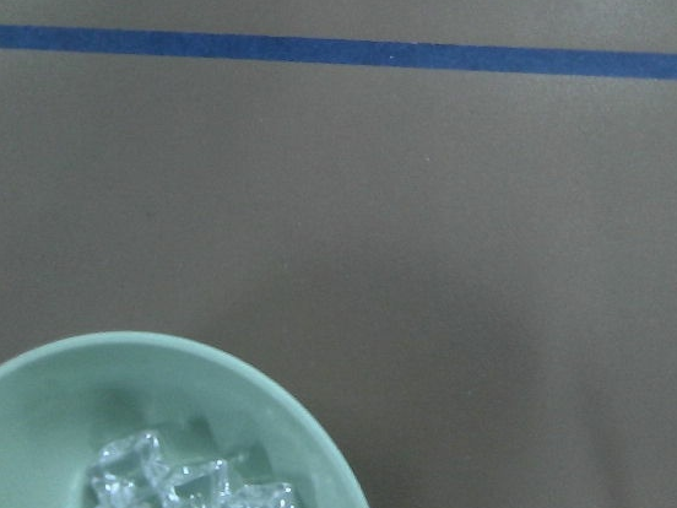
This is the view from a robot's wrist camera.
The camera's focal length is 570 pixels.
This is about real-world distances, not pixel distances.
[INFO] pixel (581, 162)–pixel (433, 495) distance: 126 millimetres
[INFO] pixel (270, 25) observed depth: 217 millimetres
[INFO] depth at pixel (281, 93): 213 millimetres
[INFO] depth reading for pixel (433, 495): 191 millimetres
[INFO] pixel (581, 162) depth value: 202 millimetres
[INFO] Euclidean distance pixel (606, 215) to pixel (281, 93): 125 millimetres
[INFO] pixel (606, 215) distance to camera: 199 millimetres
